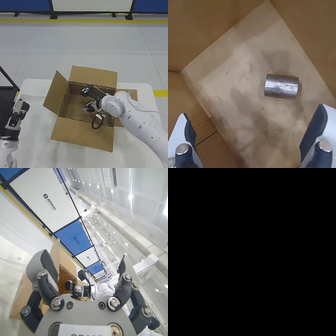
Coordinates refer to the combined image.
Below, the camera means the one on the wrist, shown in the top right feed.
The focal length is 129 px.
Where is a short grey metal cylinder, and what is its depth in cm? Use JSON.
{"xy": [281, 88], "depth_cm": 20.0}
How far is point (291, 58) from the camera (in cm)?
22.4
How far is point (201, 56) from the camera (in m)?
0.249
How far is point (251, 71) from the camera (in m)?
0.237
